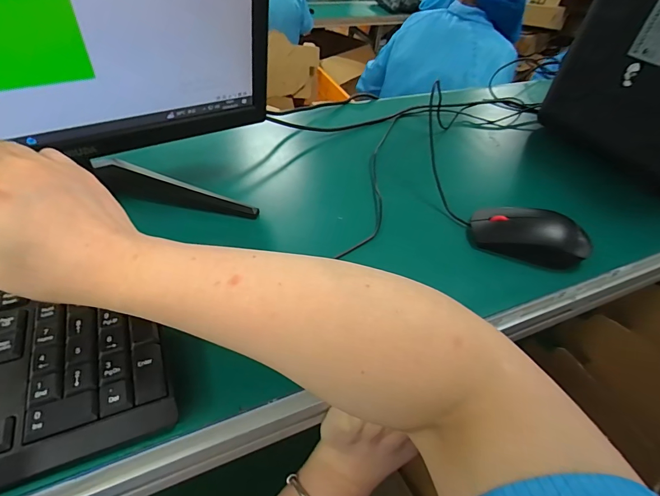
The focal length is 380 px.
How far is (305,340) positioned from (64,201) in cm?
15.1

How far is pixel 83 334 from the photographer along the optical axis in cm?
24.8

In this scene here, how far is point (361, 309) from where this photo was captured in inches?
8.06

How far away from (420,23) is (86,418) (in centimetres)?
127.3

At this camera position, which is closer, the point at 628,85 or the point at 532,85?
the point at 628,85

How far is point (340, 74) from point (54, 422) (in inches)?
92.14

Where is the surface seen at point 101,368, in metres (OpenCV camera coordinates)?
(-0.141, 0.075, 0.234)

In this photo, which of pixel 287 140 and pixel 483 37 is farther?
pixel 483 37

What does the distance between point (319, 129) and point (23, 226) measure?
400mm

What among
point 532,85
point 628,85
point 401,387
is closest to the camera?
point 401,387

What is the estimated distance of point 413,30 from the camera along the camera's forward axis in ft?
3.82

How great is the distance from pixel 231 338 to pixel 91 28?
24.0 cm

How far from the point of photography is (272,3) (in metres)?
1.88

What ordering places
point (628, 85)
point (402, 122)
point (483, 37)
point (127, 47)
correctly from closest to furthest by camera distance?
point (127, 47) < point (628, 85) < point (402, 122) < point (483, 37)

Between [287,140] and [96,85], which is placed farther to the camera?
[287,140]

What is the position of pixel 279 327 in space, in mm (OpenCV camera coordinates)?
(-27, 43, 204)

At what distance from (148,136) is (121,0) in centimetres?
11.0

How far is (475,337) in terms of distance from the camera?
0.21 meters

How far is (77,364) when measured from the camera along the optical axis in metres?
0.23

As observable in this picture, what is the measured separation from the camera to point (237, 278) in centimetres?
20.8

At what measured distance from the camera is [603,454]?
202 millimetres

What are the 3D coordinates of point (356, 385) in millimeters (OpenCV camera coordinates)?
(14, 74, 205)

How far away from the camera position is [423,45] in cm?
113.7
